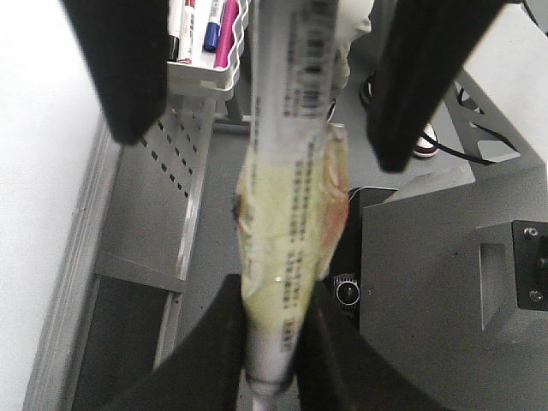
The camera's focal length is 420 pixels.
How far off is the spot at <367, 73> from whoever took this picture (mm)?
Roughly 1247 millimeters.
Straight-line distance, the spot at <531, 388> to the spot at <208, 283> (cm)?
Roughly 76.6 centimeters.
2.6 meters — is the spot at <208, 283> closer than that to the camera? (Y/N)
Y.
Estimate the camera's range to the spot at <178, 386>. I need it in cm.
Roughly 6.6 centimeters.
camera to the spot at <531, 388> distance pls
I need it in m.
Roughly 0.426 meters.
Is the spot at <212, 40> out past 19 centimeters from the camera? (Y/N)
Y.
